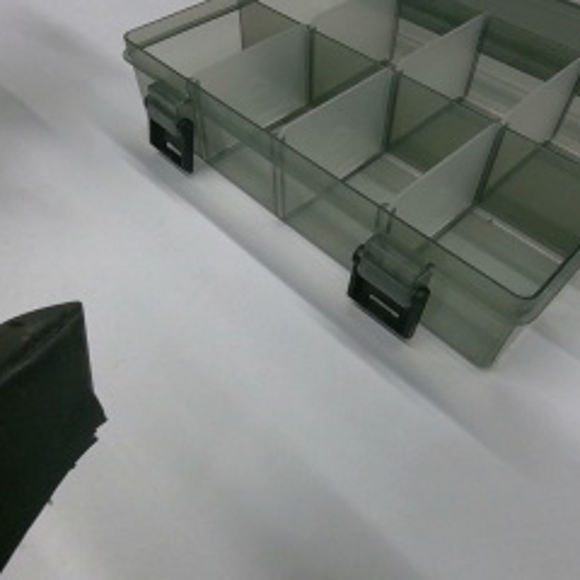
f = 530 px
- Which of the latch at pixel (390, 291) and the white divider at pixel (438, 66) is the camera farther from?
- The white divider
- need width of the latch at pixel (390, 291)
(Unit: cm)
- 2.6 centimeters
